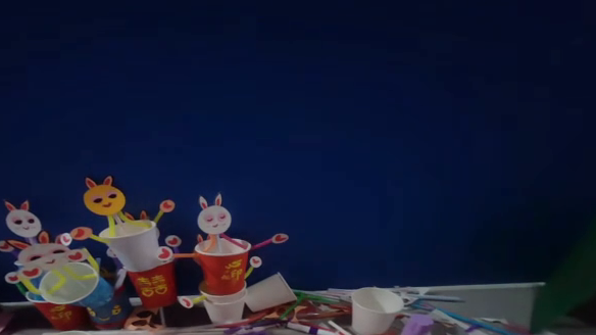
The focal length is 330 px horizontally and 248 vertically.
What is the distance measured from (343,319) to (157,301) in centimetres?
29.7

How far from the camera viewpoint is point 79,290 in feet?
1.17

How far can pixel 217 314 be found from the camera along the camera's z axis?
1.339ft

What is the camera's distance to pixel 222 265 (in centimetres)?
38.7

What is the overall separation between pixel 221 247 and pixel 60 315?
0.922 ft

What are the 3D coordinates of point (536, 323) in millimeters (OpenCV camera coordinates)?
(366, 314, 492)

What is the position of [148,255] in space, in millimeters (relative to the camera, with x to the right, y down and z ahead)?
(-196, 149, 388)

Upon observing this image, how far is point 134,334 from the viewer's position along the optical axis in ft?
1.24

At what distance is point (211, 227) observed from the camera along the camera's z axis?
41.6cm

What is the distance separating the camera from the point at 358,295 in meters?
0.45

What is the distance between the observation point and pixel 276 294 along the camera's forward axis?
45.8cm

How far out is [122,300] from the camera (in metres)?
0.40

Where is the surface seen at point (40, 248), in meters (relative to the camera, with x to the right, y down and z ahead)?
(-0.272, 0.106, 0.294)

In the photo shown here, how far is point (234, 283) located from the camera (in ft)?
1.30
